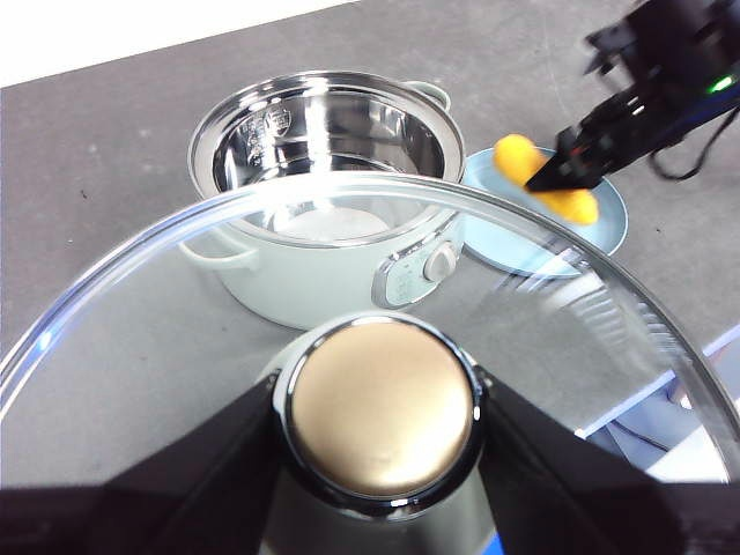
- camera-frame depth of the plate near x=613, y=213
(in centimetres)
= 57.9
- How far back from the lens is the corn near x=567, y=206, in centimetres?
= 51.2
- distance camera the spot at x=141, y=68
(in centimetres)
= 77.5
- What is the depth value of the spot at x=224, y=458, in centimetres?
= 8.8
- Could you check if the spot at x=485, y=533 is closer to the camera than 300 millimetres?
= yep
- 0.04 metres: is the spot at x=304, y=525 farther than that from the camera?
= yep
